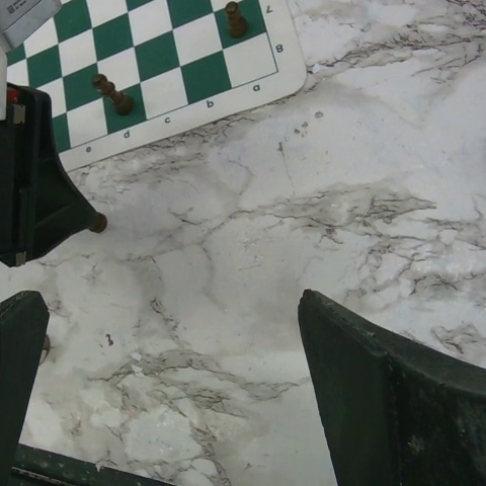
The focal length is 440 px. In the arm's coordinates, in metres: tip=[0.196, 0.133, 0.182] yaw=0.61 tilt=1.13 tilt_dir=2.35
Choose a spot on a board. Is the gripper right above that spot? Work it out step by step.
Board: at (196, 75)
Going straight down, the gripper lands at: (264, 324)
Offset right in the picture ≈ -0.043 m
Offset up in the picture ≈ 0.200 m
Picture right, in the arm's axes = (cos(yaw), sin(yaw)) = (cos(0.61), sin(0.61)) = (0.820, 0.573)
Picture up, in the arm's axes = (-sin(yaw), cos(yaw)) = (-0.573, 0.820)
Move = offset right · picture right + offset up · picture up = -0.043 · (0.820, 0.573) + 0.200 · (-0.573, 0.820) = (-0.150, 0.139) m
Target = tip + move = (0.196, 0.133) + (-0.150, 0.139) = (0.046, 0.272) m
Length of the move = √((-0.150)² + 0.139²) = 0.205 m
Lined up (within 0.02 m)? 0.205 ≥ 0.02, so no
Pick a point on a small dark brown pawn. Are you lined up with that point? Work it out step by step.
Small dark brown pawn: at (122, 101)
Going straight down, the gripper lands at: (264, 324)
Offset right in the picture ≈ -0.104 m
Offset up in the picture ≈ 0.183 m
Picture right, in the arm's axes = (cos(yaw), sin(yaw)) = (cos(0.61), sin(0.61)) = (0.820, 0.573)
Picture up, in the arm's axes = (-sin(yaw), cos(yaw)) = (-0.573, 0.820)
Move = offset right · picture right + offset up · picture up = -0.104 · (0.820, 0.573) + 0.183 · (-0.573, 0.820) = (-0.190, 0.090) m
Target = tip + move = (0.196, 0.133) + (-0.190, 0.090) = (0.006, 0.223) m
Length of the move = √((-0.190)² + 0.090²) = 0.210 m
Lined up (within 0.02 m)? 0.210 ≥ 0.02, so no
